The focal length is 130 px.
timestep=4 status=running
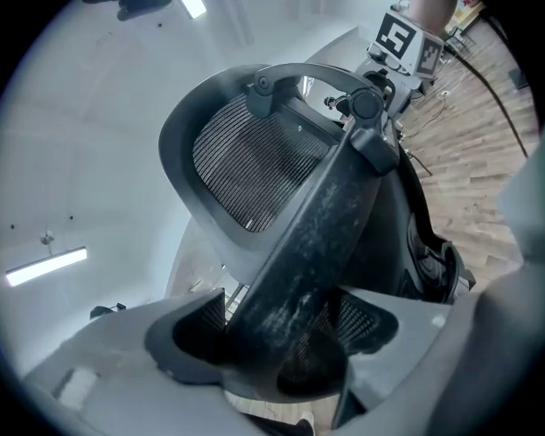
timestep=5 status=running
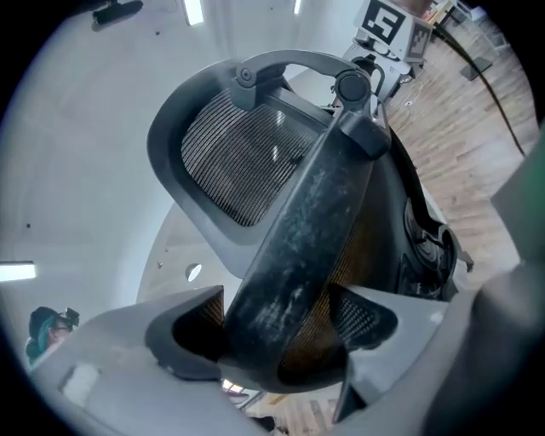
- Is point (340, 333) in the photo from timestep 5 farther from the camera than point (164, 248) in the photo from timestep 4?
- no
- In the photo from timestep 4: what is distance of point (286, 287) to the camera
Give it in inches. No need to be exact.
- around 3 inches
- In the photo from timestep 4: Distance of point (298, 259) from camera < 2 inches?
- no
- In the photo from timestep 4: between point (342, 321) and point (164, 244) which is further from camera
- point (164, 244)
